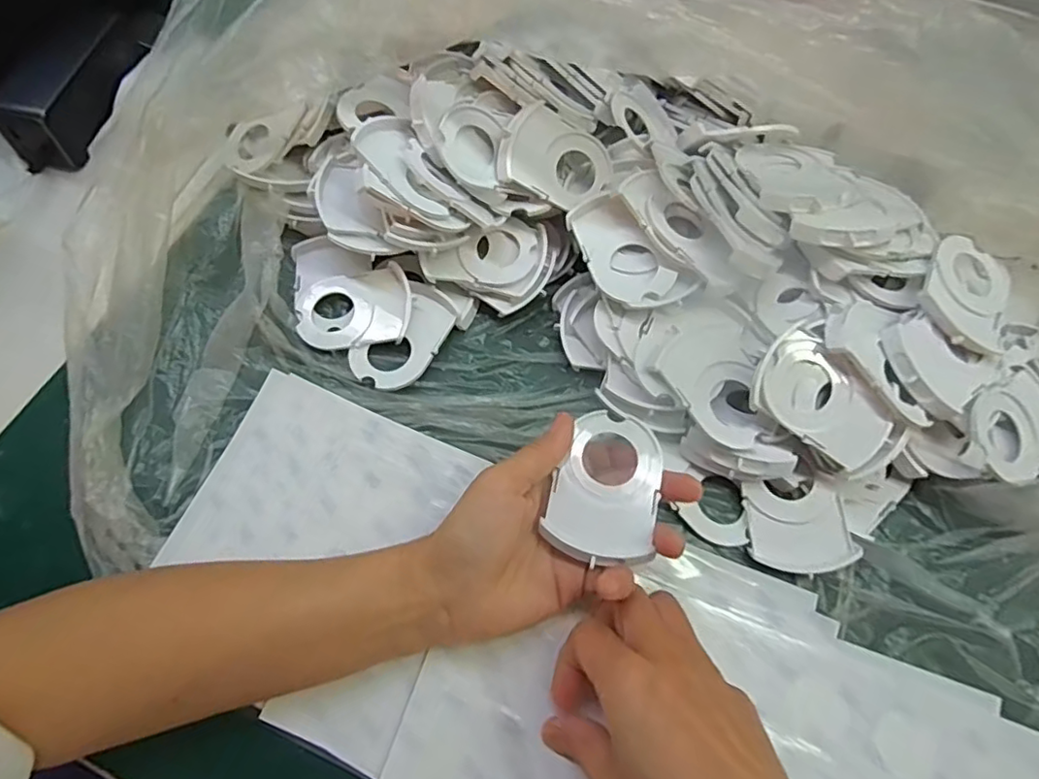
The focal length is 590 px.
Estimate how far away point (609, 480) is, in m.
0.309
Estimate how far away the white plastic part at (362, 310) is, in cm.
40.6
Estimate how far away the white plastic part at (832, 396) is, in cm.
33.6
